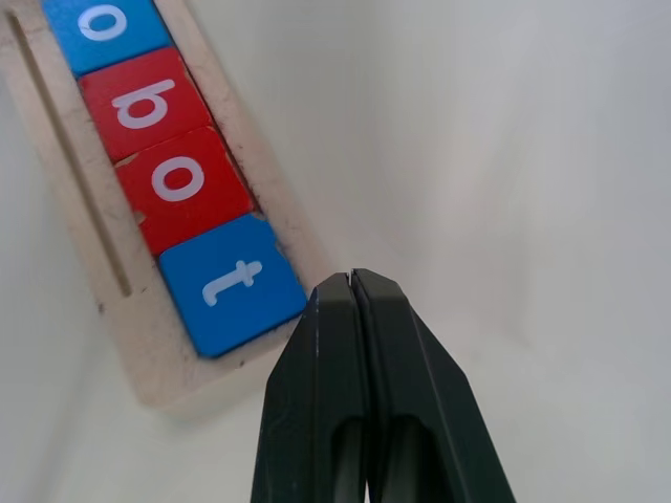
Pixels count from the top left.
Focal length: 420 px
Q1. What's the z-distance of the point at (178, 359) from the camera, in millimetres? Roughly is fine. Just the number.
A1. 103

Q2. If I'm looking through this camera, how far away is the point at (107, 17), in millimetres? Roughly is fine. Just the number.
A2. 132

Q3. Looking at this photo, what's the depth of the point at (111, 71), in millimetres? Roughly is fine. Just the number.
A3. 127

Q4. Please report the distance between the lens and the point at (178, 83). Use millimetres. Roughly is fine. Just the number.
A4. 130

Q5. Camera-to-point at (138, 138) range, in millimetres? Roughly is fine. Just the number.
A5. 119

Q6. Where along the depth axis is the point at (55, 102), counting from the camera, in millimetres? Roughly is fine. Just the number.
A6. 124

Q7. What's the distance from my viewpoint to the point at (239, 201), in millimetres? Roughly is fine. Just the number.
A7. 115

